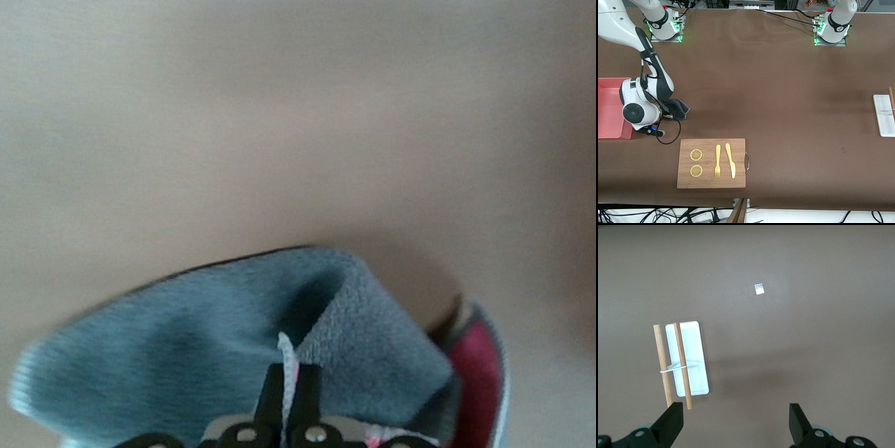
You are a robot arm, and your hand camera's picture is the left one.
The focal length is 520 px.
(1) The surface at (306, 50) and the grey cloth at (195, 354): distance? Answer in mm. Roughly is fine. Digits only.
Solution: 122
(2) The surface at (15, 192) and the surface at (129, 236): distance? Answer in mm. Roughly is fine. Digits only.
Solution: 39
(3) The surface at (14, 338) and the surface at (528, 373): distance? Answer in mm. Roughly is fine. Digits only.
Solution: 219
